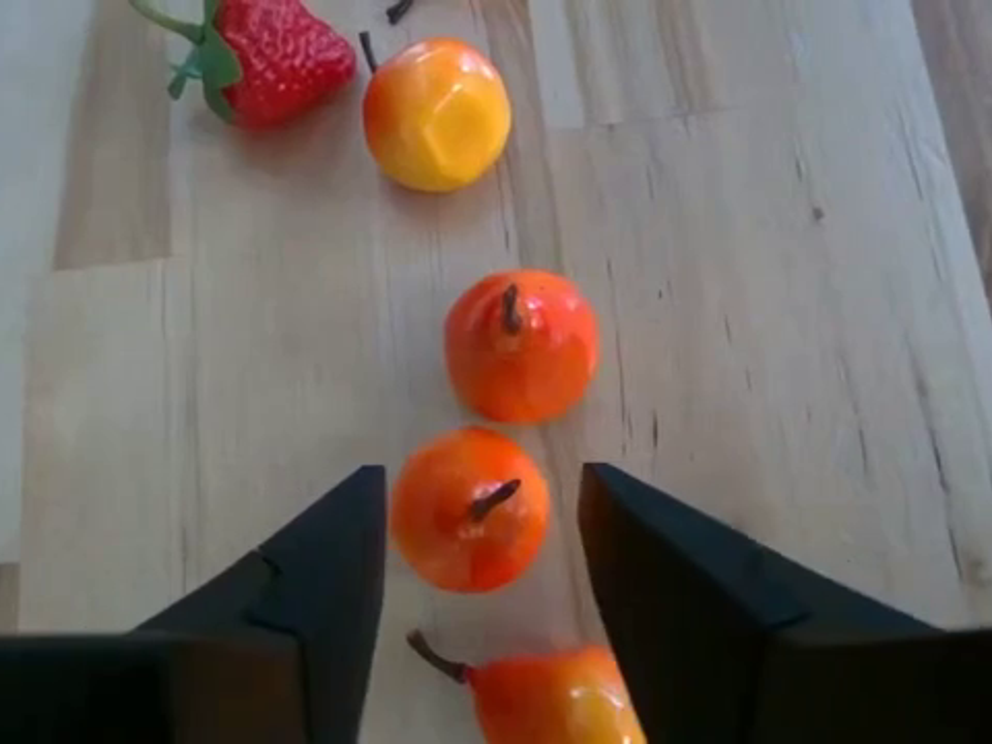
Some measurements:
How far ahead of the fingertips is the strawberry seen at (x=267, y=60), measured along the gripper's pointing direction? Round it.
6 centimetres.
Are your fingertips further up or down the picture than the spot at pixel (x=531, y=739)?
Up.
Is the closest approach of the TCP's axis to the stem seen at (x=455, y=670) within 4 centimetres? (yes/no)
No.
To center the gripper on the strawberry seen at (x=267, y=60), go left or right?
Left.
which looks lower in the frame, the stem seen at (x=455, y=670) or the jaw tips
The stem seen at (x=455, y=670).
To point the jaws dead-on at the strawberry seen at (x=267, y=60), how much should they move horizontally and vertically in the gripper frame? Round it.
Left by 5 centimetres / up by 7 centimetres.
